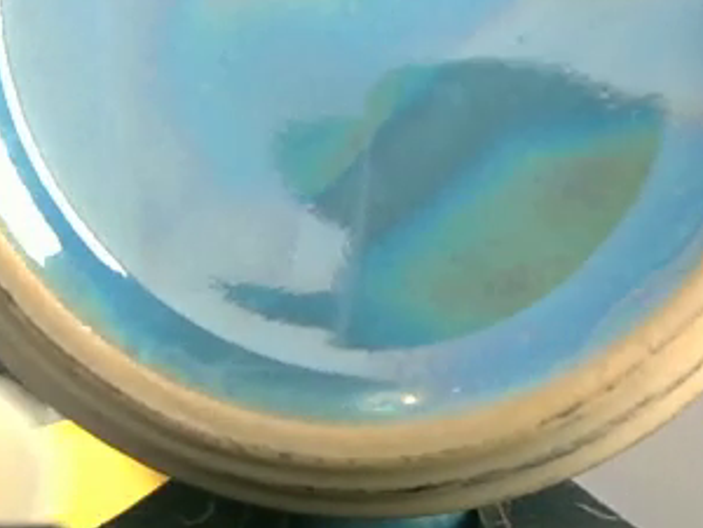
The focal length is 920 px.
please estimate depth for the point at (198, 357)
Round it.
8 cm
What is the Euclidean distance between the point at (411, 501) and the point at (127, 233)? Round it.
3 cm
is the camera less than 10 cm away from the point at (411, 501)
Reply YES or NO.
YES
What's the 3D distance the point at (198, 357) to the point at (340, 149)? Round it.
2 cm
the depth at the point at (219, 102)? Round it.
8 cm
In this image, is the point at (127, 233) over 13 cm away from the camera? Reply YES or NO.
NO
